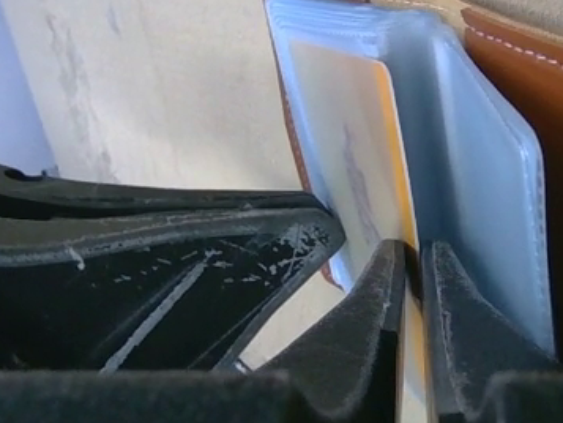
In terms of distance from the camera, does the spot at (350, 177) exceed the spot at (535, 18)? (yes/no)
Yes.
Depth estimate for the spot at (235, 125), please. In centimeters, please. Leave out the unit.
26.8
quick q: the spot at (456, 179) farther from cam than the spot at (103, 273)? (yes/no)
No.
